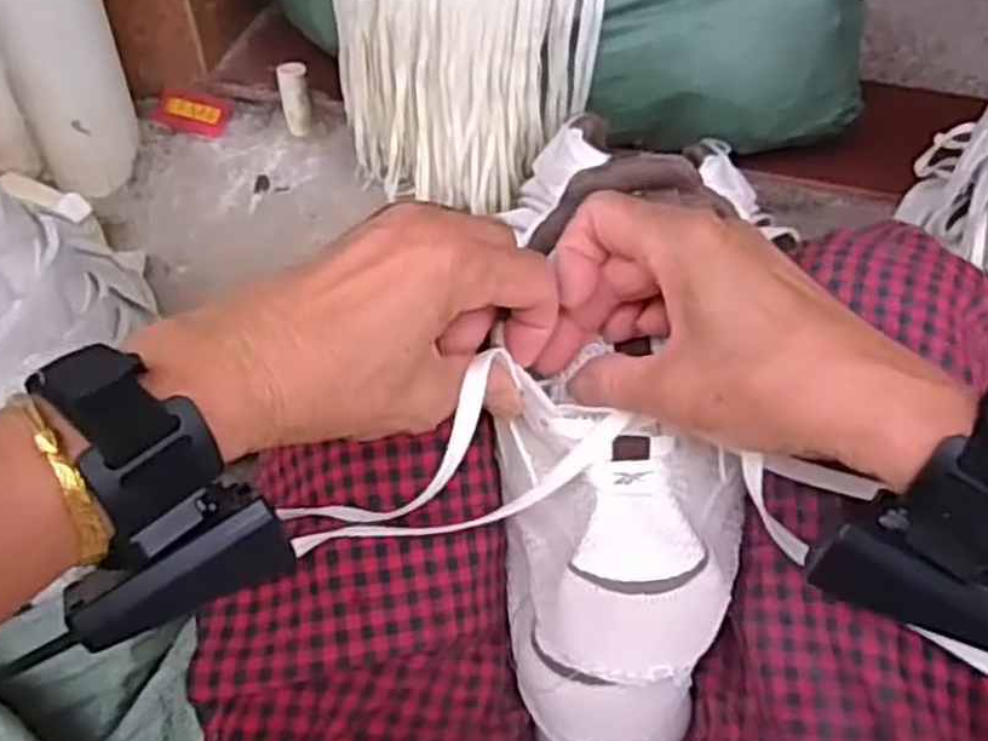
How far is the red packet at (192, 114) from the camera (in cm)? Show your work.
Edges: (153, 107), (229, 119)
True size ≈ 9.2 cm
Size in the image = √((229 − 153)² + (119 − 107)²) = 77 px
Focal length ≈ 960 px
Distance = focal length × true size ÷ size in the image = 960 × 9.2 ÷ 77 = 114.7 cm
